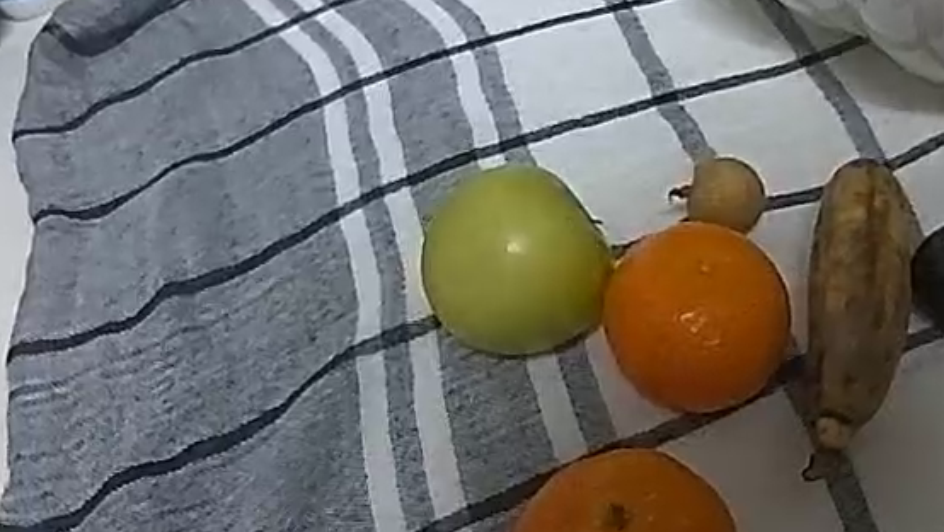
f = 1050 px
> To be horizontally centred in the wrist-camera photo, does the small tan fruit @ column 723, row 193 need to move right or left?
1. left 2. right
1
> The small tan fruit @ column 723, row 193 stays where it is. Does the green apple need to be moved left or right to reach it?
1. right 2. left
1
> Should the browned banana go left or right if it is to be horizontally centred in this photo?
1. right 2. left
2
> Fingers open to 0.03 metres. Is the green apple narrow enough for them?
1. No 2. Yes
1
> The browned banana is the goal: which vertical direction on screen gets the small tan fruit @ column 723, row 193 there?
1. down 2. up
1
